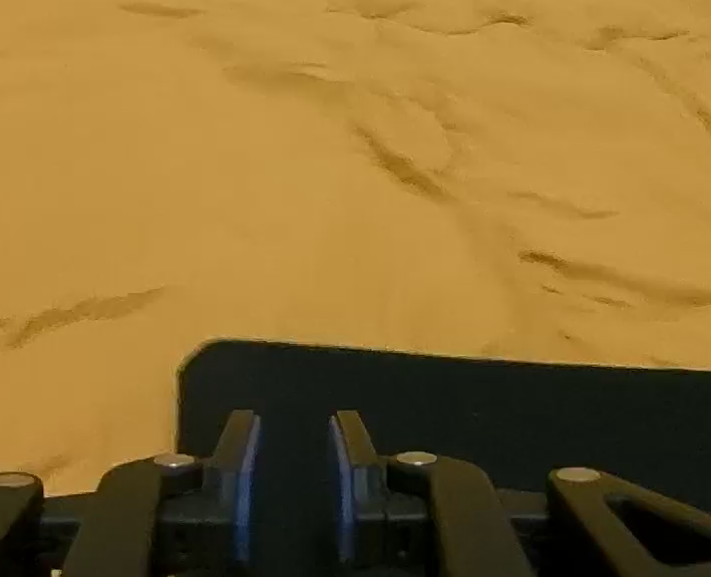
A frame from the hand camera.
Question: How far apart, point to point, are the surface at (611, 268) and the surface at (122, 126) (inches)?
Answer: Estimated: 8.9in.

Question: How far apart, point to point, are the surface at (401, 126) and the surface at (66, 327) (inches)?
Answer: Estimated: 7.8in.

Question: How far apart, point to point, are the surface at (610, 381) and the surface at (220, 148) (inches)?
Answer: Estimated: 7.4in.

